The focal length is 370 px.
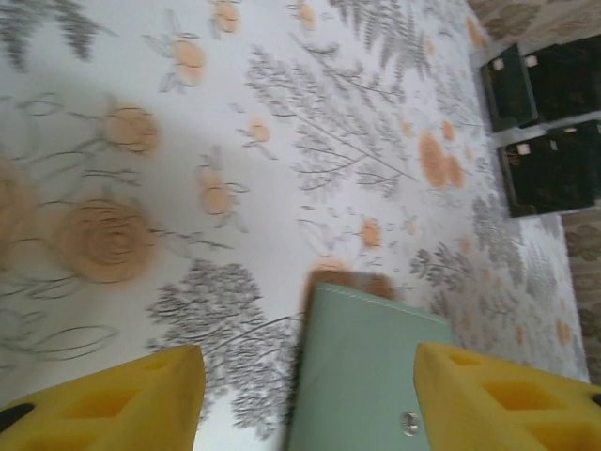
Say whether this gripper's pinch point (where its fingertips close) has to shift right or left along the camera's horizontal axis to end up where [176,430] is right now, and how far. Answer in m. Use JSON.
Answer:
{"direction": "left", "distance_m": 0.028}

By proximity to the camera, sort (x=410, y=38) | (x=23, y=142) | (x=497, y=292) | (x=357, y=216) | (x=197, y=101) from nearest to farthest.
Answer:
(x=23, y=142), (x=197, y=101), (x=357, y=216), (x=410, y=38), (x=497, y=292)

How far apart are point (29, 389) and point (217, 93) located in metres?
0.121

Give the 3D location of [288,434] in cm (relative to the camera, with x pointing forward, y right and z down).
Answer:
(15.0, -0.6, 8.6)

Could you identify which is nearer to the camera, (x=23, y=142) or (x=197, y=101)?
(x=23, y=142)

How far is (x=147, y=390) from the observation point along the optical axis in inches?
2.66

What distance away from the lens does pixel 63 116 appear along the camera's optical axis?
11.2cm

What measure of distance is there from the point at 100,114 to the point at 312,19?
0.478 ft

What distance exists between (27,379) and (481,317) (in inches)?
12.36

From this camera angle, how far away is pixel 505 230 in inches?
15.77

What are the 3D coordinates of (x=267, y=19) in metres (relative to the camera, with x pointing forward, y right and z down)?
(0.186, -0.019, -0.106)

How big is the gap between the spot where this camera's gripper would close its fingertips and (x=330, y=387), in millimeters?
69

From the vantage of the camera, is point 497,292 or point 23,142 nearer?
point 23,142

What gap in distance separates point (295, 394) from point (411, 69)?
0.266 m

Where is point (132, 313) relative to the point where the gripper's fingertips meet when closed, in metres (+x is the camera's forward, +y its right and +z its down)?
(0.022, -0.056, -0.007)

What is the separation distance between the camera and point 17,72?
0.346 ft

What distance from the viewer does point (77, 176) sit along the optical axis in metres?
0.112

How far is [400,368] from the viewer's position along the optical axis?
0.549 feet

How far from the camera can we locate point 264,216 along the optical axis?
162mm

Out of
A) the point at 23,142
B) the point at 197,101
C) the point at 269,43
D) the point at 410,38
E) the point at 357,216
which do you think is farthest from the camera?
the point at 410,38

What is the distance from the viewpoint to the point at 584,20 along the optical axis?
51.9 centimetres

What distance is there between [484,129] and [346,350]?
354 mm

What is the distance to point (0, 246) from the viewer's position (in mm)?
96

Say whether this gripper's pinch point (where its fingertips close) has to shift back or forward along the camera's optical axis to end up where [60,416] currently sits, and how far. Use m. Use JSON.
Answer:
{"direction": "back", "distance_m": 0.033}

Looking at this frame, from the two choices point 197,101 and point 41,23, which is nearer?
point 41,23

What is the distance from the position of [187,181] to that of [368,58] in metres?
0.176

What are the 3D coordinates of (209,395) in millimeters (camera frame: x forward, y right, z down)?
(129, -33, 60)
